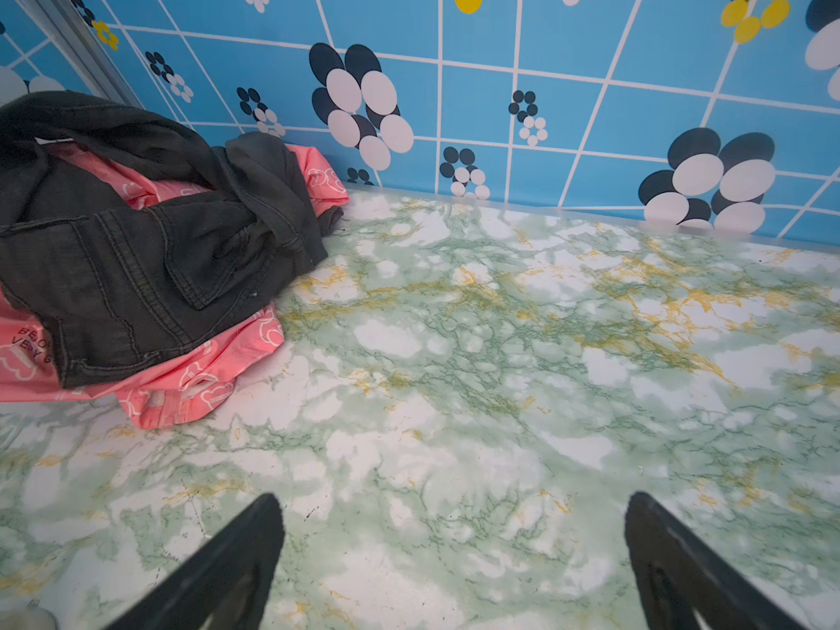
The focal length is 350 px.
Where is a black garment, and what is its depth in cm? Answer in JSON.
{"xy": [133, 283], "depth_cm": 33.7}
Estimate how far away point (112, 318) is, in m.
0.320
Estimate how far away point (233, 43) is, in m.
0.512
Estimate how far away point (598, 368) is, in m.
0.374
